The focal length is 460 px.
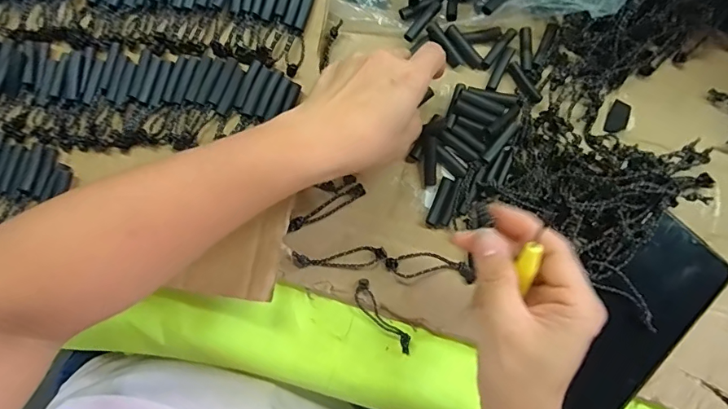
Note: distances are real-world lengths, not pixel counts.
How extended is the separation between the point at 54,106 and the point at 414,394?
34.8cm

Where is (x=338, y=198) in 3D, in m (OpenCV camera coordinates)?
(-0.019, -0.005, 0.349)

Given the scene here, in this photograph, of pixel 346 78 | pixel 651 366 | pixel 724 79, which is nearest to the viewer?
pixel 346 78

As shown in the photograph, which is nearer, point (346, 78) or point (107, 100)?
point (346, 78)

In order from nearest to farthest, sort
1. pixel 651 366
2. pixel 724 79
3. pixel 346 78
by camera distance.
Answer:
1. pixel 346 78
2. pixel 651 366
3. pixel 724 79

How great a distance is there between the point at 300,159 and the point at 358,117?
43mm

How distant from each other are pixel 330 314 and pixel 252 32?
0.725 ft

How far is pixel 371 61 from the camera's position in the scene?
0.280m

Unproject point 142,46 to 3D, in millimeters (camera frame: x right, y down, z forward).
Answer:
(-171, -122, 354)

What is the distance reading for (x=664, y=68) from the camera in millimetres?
366

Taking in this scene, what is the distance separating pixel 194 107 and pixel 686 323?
38.8 cm

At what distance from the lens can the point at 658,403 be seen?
1.090 ft

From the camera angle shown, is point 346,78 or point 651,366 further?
point 651,366

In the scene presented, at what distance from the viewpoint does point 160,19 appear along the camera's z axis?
35.1 centimetres

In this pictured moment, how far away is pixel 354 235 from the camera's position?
0.349 m

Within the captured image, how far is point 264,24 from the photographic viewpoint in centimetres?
34.4

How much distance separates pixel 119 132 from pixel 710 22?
1.479ft

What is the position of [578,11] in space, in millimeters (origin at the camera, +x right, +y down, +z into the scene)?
(162, -145, 346)

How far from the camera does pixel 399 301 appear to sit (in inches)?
13.51

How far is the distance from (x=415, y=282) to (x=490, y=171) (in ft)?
0.329

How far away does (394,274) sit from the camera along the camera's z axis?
0.343m

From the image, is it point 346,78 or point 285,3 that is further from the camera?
point 285,3

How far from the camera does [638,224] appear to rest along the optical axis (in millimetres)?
330
